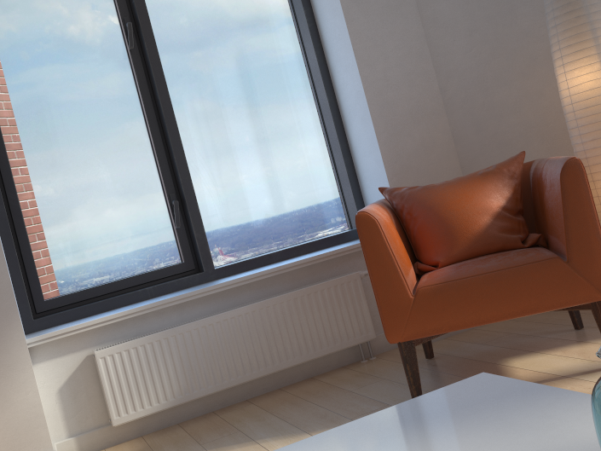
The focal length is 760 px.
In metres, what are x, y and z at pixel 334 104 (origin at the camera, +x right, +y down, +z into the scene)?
(0.19, -0.69, 4.32)

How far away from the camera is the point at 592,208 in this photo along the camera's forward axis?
2.84m

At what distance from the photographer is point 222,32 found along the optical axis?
4234mm

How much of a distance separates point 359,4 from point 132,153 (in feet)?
4.78

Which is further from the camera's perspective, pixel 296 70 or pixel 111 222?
pixel 296 70

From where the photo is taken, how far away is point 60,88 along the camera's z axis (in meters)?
3.90

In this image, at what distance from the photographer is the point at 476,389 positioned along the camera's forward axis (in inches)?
60.2

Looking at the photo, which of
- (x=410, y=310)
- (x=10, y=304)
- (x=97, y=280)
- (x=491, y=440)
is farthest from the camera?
(x=97, y=280)

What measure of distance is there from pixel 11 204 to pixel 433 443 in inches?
118

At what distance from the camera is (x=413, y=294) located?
299cm

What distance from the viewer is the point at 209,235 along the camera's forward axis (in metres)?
4.13

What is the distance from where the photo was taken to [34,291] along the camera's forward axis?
12.3 feet

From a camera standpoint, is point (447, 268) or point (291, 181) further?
point (291, 181)

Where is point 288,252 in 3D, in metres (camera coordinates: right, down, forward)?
(-0.07, 0.15, 4.16)

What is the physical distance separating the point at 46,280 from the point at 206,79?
140cm

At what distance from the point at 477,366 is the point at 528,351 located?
9.3 inches

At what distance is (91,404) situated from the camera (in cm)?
356

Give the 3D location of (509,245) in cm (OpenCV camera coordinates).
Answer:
(85, 8, 316)

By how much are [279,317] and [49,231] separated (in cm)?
126

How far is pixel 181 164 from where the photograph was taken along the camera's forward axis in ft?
13.0

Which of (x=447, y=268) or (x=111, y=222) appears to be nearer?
(x=447, y=268)

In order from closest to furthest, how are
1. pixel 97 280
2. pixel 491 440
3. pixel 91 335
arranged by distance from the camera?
pixel 491 440
pixel 91 335
pixel 97 280

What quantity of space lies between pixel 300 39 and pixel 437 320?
2.11 m
